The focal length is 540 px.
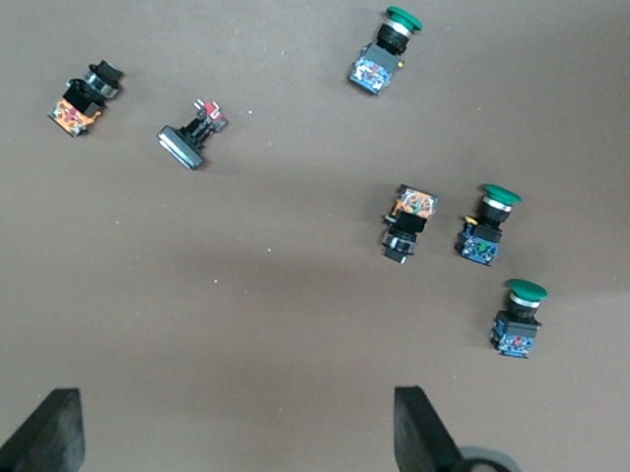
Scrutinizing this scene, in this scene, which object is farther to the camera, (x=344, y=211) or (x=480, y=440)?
(x=480, y=440)

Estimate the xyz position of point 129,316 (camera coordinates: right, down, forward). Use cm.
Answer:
(-20.5, 8.9, 57.9)

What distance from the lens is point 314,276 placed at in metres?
0.58

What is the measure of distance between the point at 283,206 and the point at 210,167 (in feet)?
0.28

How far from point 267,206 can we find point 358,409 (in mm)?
259

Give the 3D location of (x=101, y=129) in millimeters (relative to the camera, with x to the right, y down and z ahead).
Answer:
(-218, -109, 525)

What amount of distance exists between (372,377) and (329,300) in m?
0.11

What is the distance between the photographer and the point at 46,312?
57.1cm

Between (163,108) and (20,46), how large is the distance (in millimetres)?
154

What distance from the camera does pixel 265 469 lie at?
0.64m

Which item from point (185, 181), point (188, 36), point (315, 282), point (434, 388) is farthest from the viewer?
point (434, 388)

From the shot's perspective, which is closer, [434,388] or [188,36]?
[188,36]

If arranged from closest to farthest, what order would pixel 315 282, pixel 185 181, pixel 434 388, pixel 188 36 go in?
pixel 188 36
pixel 185 181
pixel 315 282
pixel 434 388

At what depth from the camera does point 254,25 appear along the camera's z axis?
511 millimetres

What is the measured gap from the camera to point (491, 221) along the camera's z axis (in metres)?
0.56

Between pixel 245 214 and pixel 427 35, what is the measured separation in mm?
255

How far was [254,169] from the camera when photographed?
21.52 inches

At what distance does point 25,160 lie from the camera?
0.53 meters

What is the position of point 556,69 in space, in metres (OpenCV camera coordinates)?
(0.238, -0.166, 0.543)

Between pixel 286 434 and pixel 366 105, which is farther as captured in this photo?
pixel 286 434

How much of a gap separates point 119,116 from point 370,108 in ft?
0.83

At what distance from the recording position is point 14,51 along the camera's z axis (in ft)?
1.64

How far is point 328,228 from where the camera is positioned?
568 millimetres
